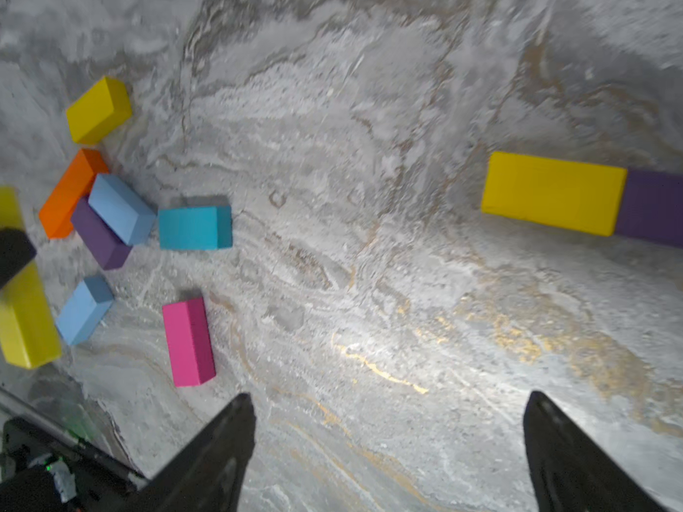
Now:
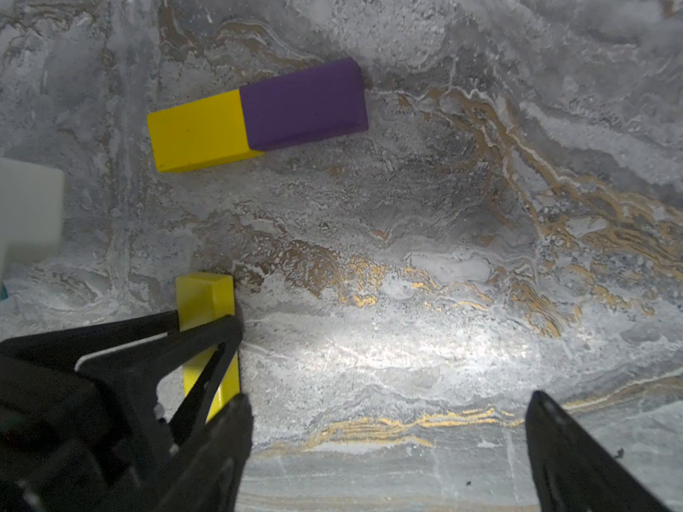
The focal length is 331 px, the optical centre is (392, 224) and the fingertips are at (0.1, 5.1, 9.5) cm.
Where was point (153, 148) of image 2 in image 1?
[483, 185]
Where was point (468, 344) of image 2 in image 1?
out of view
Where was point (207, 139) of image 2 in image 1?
[561, 204]
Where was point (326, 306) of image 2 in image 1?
[611, 411]
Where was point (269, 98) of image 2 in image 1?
[662, 195]
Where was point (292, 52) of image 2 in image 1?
out of view
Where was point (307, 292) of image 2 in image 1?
[594, 388]
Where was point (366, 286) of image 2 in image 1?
[674, 416]
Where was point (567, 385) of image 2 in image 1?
out of view
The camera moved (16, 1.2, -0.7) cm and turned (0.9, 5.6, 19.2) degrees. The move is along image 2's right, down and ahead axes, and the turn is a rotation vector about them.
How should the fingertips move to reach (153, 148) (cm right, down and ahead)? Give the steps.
Same point in image 1: (483, 185)
Lens distortion: small
With the camera's turn undone = (483, 185) rotated by (-0.9, -5.6, -19.2) degrees = (433, 169)
Shift in x = 433 - 153 = 280 px
Pixels from centre = 433 - 392 = 41 px
Depth = (focal length * move right - pixels from centre * move ahead) / shift = (331 * 16 - 41 * (-0.7)) / 280 = (5296 - (-28.7)) / 280 = 5324.7 / 280 = 19.0 cm
Right of the camera ~ -13.7 cm
Down from the camera ~ -4.1 cm
Offset = (right, down, depth) - fingertips = (-13.7, -4.1, 19.0) - (0.1, 5.1, 9.5) = (-13.8, -9.2, 9.5) cm
Is that point where the fingertips would close? no
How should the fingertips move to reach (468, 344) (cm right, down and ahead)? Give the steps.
Same point in image 1: out of view, so can't triangulate
Estimated depth ~ 16.8 cm
Right of the camera ~ 3.9 cm
Down from the camera ~ 5.7 cm
Offset = (right, down, depth) - fingertips = (3.9, 5.7, 16.8) - (0.1, 5.1, 9.5) = (3.8, 0.6, 7.3) cm
Is that point where the fingertips would close? no
